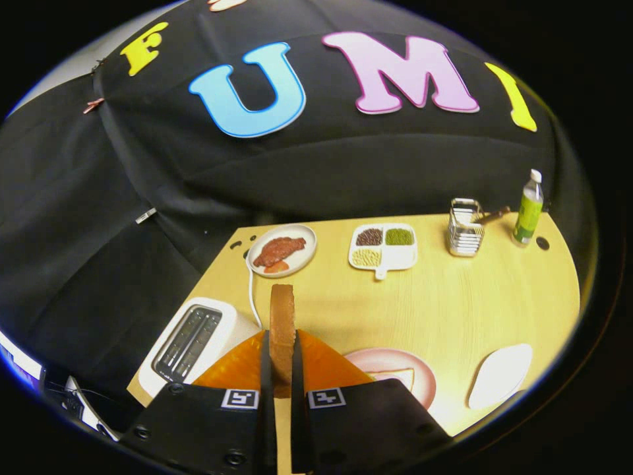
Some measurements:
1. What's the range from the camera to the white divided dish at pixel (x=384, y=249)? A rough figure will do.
Roughly 47 centimetres from the viewpoint.
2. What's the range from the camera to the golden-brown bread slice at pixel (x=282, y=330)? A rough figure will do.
Roughly 11 centimetres from the viewpoint.
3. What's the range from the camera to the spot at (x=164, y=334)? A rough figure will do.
Roughly 23 centimetres from the viewpoint.
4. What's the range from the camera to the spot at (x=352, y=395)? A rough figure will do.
Roughly 6 centimetres from the viewpoint.
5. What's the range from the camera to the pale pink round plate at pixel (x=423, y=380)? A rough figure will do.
Roughly 22 centimetres from the viewpoint.
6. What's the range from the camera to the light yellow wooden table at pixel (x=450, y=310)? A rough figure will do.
Roughly 32 centimetres from the viewpoint.
